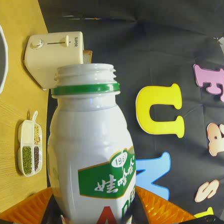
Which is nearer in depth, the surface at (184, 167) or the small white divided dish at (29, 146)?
The small white divided dish at (29, 146)

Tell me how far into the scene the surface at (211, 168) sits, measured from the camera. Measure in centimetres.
Roughly 93.4 centimetres

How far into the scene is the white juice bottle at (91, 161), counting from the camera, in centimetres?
Roughly 8.0 centimetres

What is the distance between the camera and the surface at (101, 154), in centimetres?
Roughly 8.1 centimetres

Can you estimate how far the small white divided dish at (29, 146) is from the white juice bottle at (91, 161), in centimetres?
Roughly 44.8 centimetres

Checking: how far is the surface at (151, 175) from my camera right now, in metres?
Roughly 0.826 metres

